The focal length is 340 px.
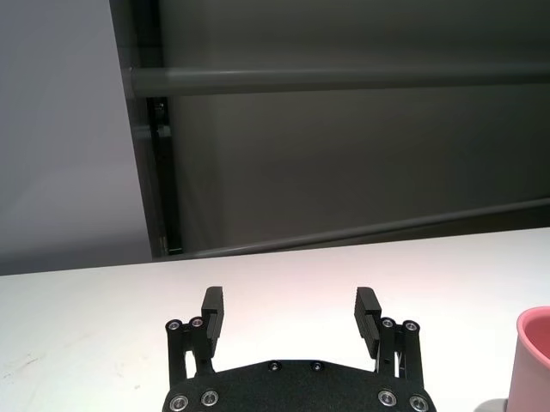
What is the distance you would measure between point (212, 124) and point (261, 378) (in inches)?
29.22

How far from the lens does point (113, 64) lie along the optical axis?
399mm

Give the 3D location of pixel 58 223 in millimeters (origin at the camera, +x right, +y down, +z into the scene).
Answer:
(-283, 24, 444)

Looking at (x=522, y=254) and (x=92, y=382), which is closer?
(x=92, y=382)

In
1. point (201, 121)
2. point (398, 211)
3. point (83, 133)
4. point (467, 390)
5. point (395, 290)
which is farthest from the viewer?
point (398, 211)

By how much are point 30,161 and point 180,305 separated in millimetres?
263

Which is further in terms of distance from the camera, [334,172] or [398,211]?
[398,211]

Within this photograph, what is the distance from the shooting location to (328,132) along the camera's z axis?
0.872 m

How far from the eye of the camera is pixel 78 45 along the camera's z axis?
0.382 meters

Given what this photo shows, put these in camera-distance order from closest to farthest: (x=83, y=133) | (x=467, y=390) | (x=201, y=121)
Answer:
(x=467, y=390) < (x=83, y=133) < (x=201, y=121)

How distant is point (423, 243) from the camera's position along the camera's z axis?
1.551 feet

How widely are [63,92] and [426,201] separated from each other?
97.3cm

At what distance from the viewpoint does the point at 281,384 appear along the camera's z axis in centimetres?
10.5

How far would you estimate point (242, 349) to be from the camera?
291 millimetres

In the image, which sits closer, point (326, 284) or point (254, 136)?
point (326, 284)

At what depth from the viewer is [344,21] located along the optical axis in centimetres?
79.8

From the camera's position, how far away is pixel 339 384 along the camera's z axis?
104 mm

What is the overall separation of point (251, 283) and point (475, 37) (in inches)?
37.20

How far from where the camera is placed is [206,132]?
2.616 feet

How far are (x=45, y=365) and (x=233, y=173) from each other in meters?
0.612

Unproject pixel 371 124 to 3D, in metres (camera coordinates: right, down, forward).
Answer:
(0.265, -0.217, 0.896)

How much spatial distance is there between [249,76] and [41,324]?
465mm

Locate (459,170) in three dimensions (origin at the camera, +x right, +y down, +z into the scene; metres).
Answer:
(0.575, -0.108, 1.028)
